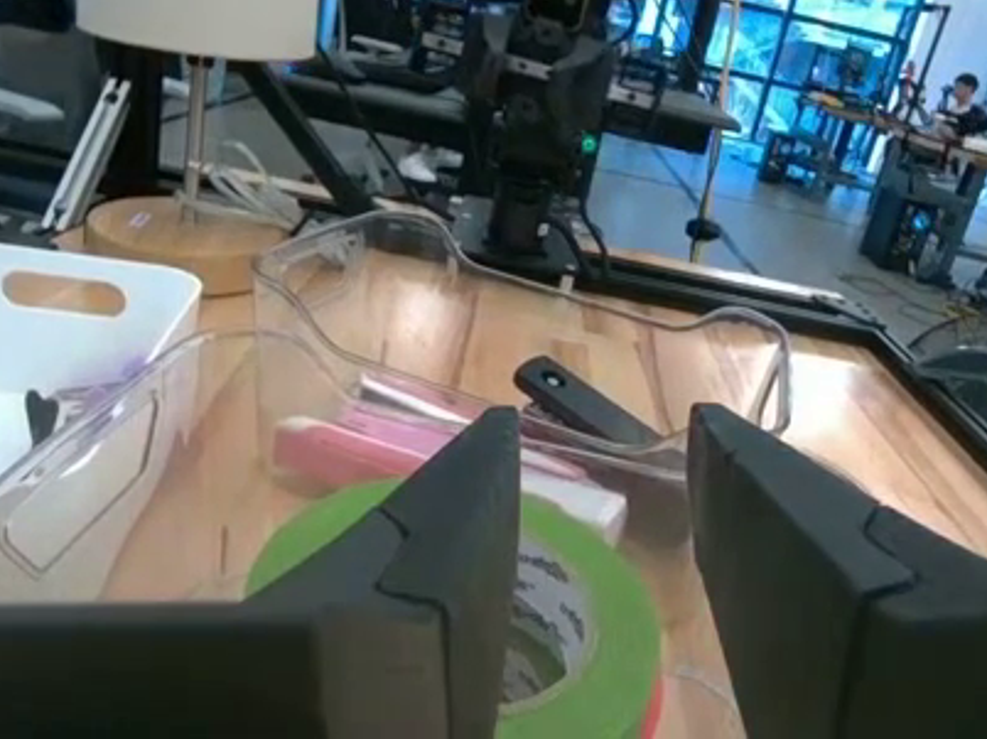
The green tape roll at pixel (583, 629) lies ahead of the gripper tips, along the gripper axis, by 9 cm.
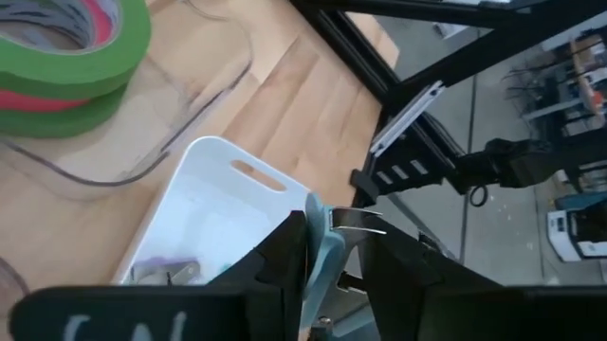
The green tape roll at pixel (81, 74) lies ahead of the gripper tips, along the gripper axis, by 10 cm.
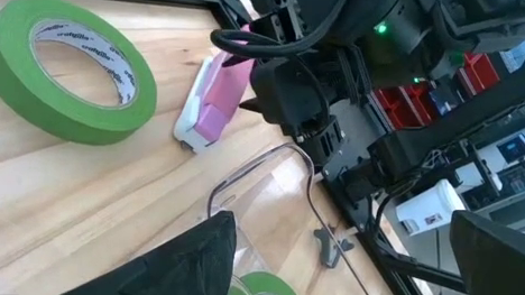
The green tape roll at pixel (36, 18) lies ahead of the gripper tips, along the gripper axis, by 19 cm.
